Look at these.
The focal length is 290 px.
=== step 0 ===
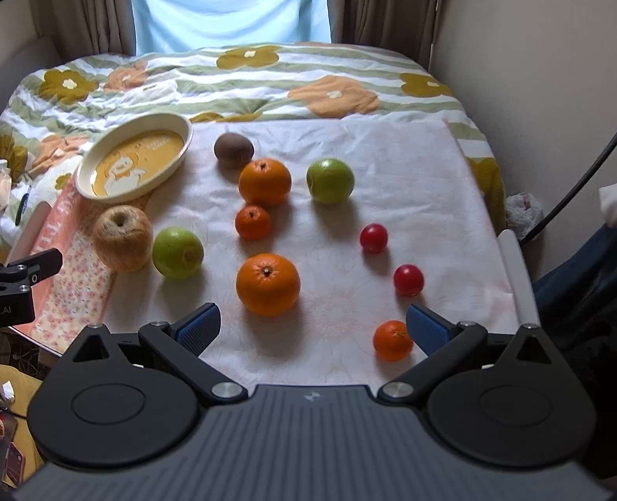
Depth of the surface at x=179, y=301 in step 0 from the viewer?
I'd estimate 0.270 meters.
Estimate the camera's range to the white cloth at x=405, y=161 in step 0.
Maybe 0.391 meters.
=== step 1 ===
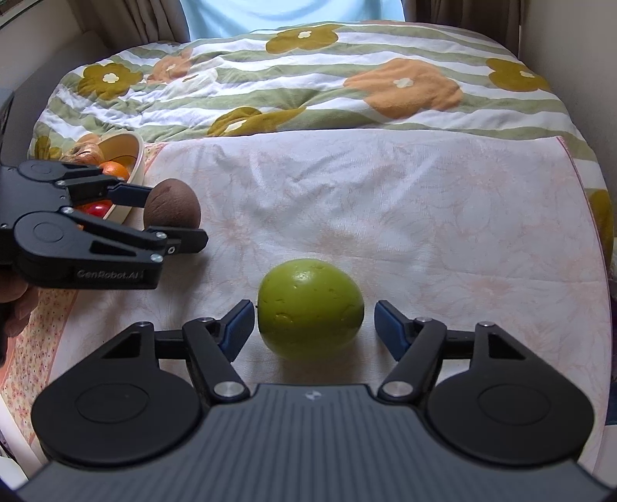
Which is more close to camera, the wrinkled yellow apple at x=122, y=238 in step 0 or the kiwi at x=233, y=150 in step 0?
The wrinkled yellow apple is the nearer one.
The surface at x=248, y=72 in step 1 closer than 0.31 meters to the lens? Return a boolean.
False
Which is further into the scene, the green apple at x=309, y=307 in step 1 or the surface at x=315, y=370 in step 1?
Looks like the surface at x=315, y=370 in step 1.
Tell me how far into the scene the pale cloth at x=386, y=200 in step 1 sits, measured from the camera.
It's roughly 0.207 meters from the lens.
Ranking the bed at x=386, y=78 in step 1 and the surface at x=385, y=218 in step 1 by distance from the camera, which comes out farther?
Probably the bed at x=386, y=78 in step 1.
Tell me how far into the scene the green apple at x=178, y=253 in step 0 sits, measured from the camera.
Maybe 0.254 meters.
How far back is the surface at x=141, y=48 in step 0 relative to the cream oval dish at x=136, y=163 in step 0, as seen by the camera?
0.821 meters more distance.
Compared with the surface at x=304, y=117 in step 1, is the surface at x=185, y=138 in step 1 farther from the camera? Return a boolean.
True
